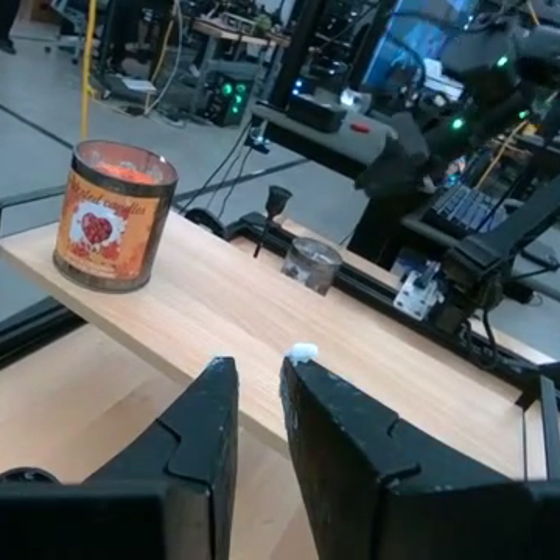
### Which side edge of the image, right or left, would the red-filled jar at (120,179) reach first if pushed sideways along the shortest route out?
left

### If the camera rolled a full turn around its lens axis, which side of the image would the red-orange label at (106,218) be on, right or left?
left

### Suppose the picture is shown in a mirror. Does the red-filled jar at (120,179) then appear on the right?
yes

